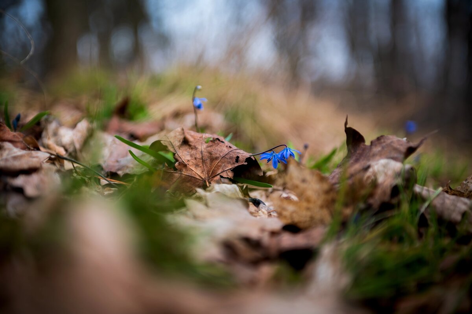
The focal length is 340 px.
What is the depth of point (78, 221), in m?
0.16
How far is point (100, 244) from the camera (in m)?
0.16
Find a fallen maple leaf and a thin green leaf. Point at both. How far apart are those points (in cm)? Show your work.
Fallen maple leaf: pixel (204, 160), depth ≈ 30.6 cm
Thin green leaf: pixel (149, 151), depth ≈ 29.7 cm
Gap in the image plane ≈ 4.8 cm
Depth gap = 30.6 - 29.7 = 0.9 cm
Total distance = sqrt(gap in the image plane^2 + depth gap^2) = sqrt(4.8^2 + 0.9^2) = 4.9 cm
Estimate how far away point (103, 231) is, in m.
0.16
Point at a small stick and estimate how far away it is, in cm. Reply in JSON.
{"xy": [87, 167], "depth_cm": 26.5}
